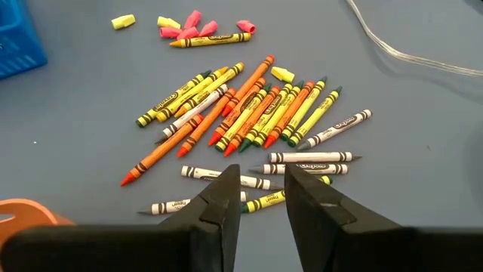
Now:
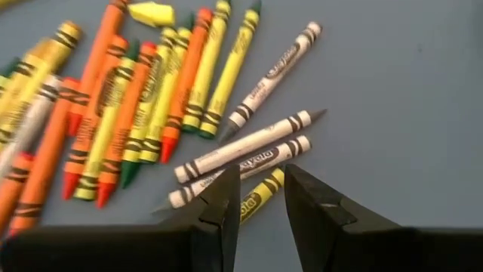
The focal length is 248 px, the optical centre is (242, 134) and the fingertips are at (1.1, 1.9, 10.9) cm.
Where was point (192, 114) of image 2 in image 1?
[289, 130]
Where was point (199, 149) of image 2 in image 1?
[285, 149]
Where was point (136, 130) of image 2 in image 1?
[257, 125]
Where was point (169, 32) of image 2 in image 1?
[288, 85]
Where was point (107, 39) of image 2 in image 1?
[257, 78]
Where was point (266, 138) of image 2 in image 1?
[324, 157]
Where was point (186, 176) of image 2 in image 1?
[275, 159]
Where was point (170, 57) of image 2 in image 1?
[286, 98]
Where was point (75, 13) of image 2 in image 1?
[243, 60]
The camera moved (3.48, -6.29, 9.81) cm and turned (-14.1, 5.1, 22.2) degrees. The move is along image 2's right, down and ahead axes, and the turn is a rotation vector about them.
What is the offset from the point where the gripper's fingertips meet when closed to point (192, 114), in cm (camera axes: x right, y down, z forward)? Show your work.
Match in image 1: (289, 130)
Lens distortion: small
With the camera's turn undone = (289, 130) rotated by (14.1, -5.1, -22.2) degrees = (251, 55)
Parallax in x = 251 - 192 = 59 px
Pixels from centre = 251 - 242 = 9 px
Depth = (focal length * move right - pixels from centre * move ahead) / parallax = (248 * 3.48 - 9 * 9.81) / 59 = (863.04 - 88.29) / 59 = 774.75 / 59 = 13.1 cm
Right of the camera = (x - centre x) * depth / focal length = (192 - 242) * 13.1 / 248 = -2.6 cm
Down from the camera = (y - centre y) * depth / focal length = (114 - 134) * 13.1 / 248 = -1.1 cm
Offset = (right, down, depth) - fingertips = (-2.6, -1.1, 13.1) - (1.1, 1.9, 10.9) = (-3.7, -3.0, 2.2) cm
Would the fingertips close on that exact spot? no
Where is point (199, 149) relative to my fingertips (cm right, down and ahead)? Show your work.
Match in image 1: (285, 149)
Lens distortion: small
With the camera's turn undone = (285, 149) rotated by (14.1, -5.1, -22.2) degrees = (254, 76)
Parallax in y = 76 - 149 = -73 px
Pixels from centre = 76 - 134 = -58 px
Depth = (focal length * move down - pixels from centre * move ahead) / parallax = (248 * (-6.29) - (-58) * 9.81) / (-73) = (-1559.92 - (-568.98)) / (-73) = -990.94 / (-73) = 13.6 cm
Right of the camera = (x - centre x) * depth / focal length = (199 - 242) * 13.6 / 248 = -2.4 cm
Down from the camera = (y - centre y) * depth / focal length = (149 - 134) * 13.6 / 248 = 0.8 cm
Offset = (right, down, depth) - fingertips = (-2.4, 0.8, 13.6) - (1.1, 1.9, 10.9) = (-3.5, -1.1, 2.7) cm
Would the fingertips close on that exact spot? no
